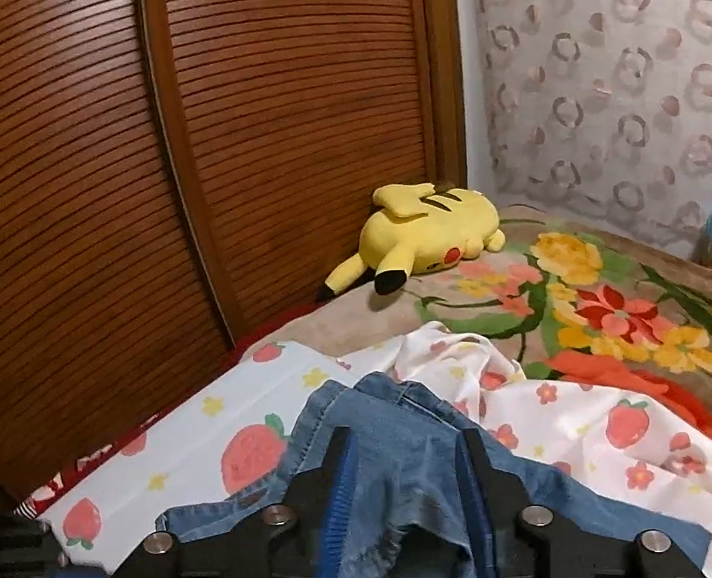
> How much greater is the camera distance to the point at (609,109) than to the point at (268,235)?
50.1 cm
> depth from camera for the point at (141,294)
74.3 cm
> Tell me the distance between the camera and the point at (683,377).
56.4 cm
